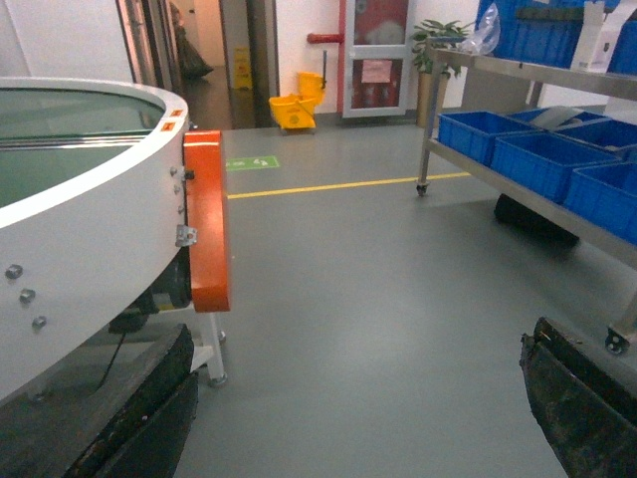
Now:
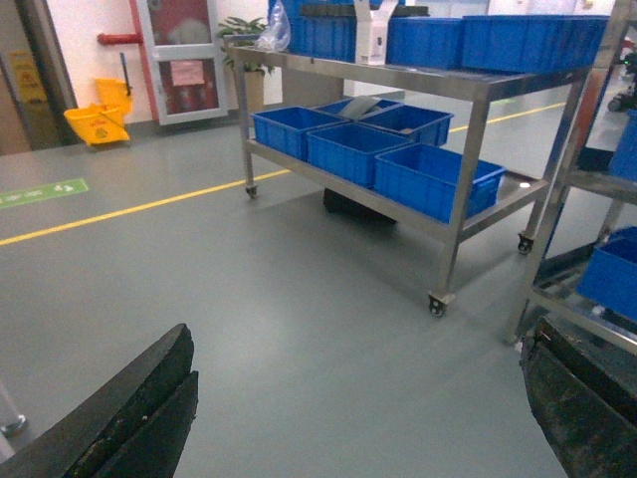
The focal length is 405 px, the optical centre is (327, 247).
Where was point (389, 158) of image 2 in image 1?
[589, 174]
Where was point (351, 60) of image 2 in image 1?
[566, 66]
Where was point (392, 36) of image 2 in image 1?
[623, 42]
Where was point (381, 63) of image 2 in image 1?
[602, 70]
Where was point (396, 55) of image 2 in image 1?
[622, 62]
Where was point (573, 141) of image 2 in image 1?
out of view
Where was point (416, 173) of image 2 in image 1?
[621, 193]
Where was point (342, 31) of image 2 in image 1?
[562, 35]
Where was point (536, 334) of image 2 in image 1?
on the gripper
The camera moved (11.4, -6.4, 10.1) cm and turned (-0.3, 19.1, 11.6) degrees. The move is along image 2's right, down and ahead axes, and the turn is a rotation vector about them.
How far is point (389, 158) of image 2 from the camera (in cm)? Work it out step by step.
Match in image 1: (589, 174)
Lens distortion: small
Without the rotation = (589, 174) rotated by (0.3, -19.1, -11.6) degrees = (411, 149)
Parallax in x = 411 - 389 = 22 px
Pixels from centre = 411 - 327 = 84 px
Depth = (focal length · move right - pixels from centre · move ahead) / parallax = (405 · 11.4 - 84 · 10.1) / 22 = (4617 - 848.4) / 22 = 3768.6 / 22 = 171.3 cm
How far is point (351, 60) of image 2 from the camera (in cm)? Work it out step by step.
Match in image 1: (566, 66)
Lens distortion: small
Without the rotation = (566, 66) rotated by (0.3, -19.1, -11.6) degrees = (375, 56)
Parallax in x = 375 - 351 = 24 px
Pixels from centre = 375 - 327 = 48 px
Depth = (focal length · move right - pixels from centre · move ahead) / parallax = (405 · 11.4 - 48 · 10.1) / 24 = (4617 - 484.8) / 24 = 4132.2 / 24 = 172.2 cm
